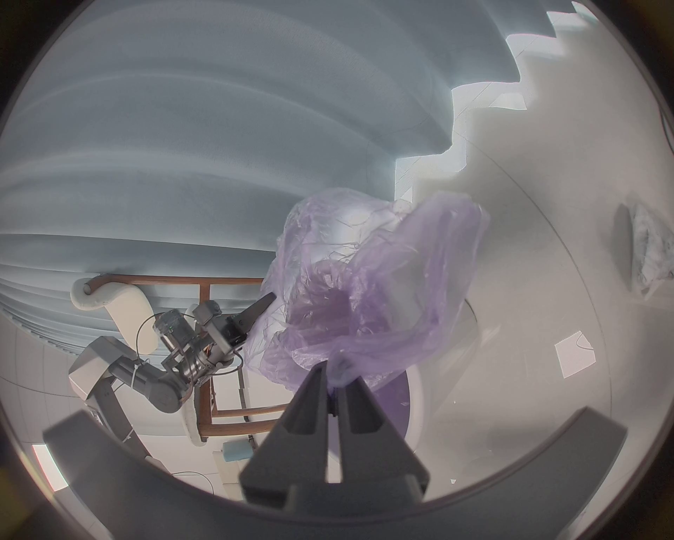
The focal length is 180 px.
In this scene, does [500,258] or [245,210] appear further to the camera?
[245,210]

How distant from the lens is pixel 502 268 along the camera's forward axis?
0.22 meters

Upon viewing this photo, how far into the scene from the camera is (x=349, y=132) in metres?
0.27

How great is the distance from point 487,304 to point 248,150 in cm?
41.4

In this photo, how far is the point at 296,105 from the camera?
213 mm

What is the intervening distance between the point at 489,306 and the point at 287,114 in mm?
423

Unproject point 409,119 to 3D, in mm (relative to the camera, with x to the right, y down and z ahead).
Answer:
(105, -218, 203)

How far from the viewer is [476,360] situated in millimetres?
237

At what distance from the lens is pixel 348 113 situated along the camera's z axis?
0.22m

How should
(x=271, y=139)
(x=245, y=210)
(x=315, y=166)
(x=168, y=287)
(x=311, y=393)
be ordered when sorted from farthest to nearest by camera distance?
(x=168, y=287) → (x=245, y=210) → (x=315, y=166) → (x=271, y=139) → (x=311, y=393)

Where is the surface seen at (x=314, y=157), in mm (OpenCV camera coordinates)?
(-34, -173, 250)

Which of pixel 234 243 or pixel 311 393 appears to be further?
pixel 234 243

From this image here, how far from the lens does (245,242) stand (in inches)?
14.90

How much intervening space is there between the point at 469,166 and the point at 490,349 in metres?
0.31

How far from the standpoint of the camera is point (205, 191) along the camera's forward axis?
0.29 metres

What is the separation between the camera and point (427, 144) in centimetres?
24.8

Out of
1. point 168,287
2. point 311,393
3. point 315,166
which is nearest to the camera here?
point 311,393

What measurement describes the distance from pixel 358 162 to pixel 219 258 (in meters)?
0.41

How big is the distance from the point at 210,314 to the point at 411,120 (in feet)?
1.35

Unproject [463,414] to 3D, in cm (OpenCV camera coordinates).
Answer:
(22.5, 25.2, 22.8)

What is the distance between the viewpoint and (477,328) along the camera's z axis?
243 mm

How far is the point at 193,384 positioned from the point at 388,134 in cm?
52.1

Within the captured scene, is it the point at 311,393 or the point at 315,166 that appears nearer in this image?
the point at 311,393
